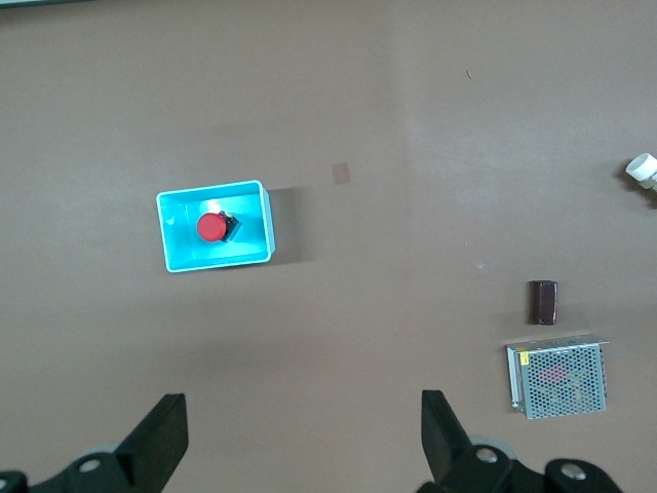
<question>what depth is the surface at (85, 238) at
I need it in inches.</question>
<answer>about 24.0 inches</answer>
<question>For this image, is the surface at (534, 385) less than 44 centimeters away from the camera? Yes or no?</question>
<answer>no</answer>
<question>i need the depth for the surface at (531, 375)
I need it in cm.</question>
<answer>about 55.4 centimeters</answer>
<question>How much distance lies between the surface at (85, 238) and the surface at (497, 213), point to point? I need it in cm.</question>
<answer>about 62.1 centimeters</answer>
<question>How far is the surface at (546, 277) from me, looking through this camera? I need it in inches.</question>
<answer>about 22.7 inches</answer>
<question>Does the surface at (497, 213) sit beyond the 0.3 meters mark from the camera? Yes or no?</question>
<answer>yes</answer>
